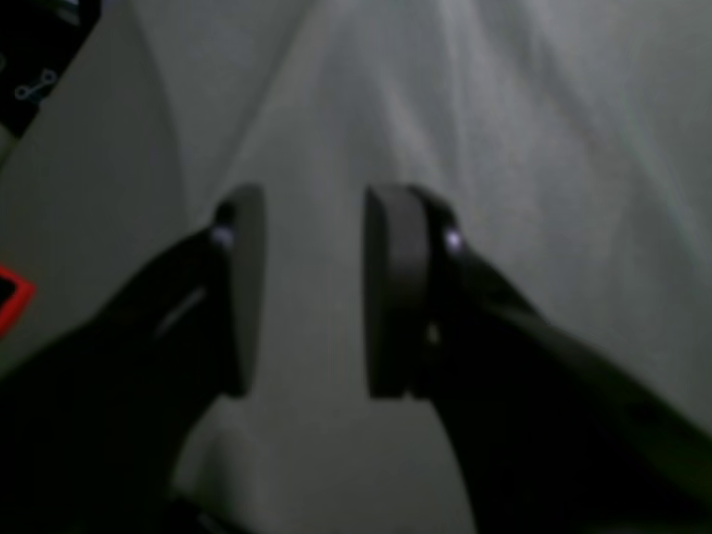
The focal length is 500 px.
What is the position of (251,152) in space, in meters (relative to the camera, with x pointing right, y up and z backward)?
(-0.051, 0.056, -0.240)

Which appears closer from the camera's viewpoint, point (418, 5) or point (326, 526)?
point (326, 526)

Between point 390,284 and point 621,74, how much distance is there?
223mm

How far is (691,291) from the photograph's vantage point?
23.0 centimetres

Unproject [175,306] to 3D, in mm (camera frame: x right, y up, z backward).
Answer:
(-29, -6, -78)

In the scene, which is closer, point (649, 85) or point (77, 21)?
point (649, 85)

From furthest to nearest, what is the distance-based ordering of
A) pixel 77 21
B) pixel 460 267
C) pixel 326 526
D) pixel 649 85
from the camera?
pixel 77 21
pixel 649 85
pixel 326 526
pixel 460 267

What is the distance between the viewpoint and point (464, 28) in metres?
0.26

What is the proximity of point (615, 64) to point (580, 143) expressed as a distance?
0.05m

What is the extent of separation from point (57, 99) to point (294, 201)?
0.14 m

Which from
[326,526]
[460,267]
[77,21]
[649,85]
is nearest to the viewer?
[460,267]

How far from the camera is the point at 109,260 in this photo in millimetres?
228

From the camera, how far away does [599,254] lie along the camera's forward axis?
23.2 cm

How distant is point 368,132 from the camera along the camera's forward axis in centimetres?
24.3

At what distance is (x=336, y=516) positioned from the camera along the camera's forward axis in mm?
209

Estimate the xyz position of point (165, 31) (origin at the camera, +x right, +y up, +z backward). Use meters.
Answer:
(-0.101, 0.125, -0.255)

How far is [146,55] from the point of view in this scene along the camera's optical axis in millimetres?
251

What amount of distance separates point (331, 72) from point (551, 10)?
0.382 feet

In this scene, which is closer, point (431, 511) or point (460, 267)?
point (460, 267)

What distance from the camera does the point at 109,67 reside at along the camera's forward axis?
0.822ft

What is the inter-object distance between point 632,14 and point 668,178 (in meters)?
0.09

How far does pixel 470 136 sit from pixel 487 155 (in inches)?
0.49

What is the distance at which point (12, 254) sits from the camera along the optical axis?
229 mm
